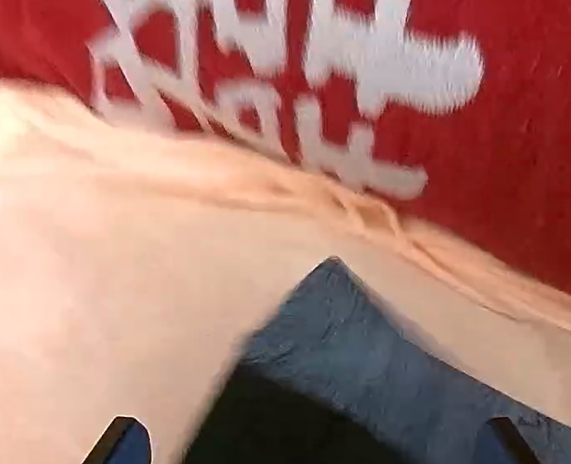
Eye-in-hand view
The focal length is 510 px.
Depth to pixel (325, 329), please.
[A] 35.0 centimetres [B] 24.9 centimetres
B
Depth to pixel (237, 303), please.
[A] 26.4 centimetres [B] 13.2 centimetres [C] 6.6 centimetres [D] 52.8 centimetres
A
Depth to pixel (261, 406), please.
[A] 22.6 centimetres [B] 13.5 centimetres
A
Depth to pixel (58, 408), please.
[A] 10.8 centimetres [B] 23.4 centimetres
B
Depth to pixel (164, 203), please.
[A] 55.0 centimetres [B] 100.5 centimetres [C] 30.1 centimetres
C
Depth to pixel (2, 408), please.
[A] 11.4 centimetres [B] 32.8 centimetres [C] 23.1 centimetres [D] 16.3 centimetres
C
